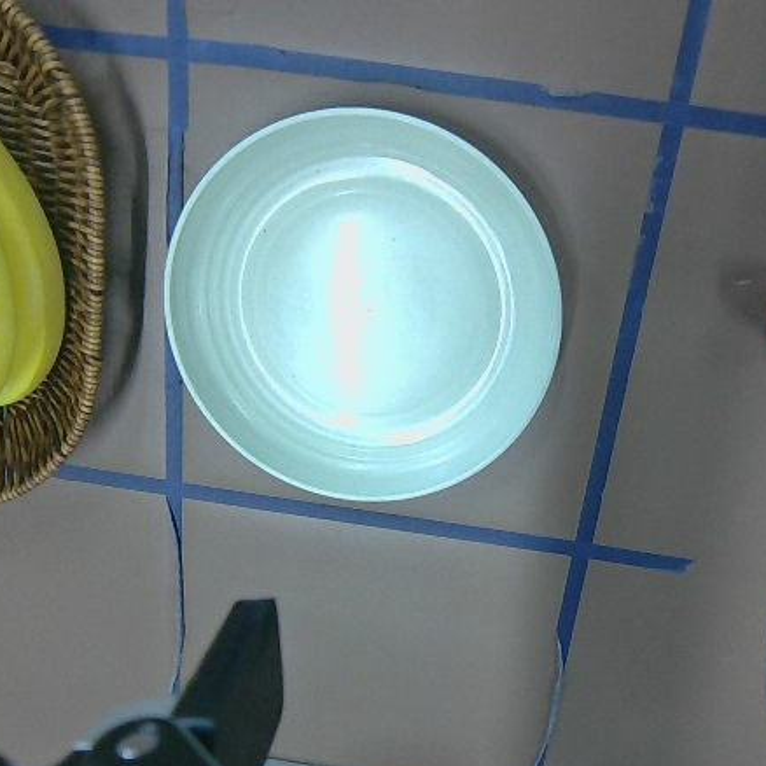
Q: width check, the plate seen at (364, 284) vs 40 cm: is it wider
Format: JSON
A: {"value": false}
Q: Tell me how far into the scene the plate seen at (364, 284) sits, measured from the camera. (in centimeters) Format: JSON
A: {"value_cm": 41.2}
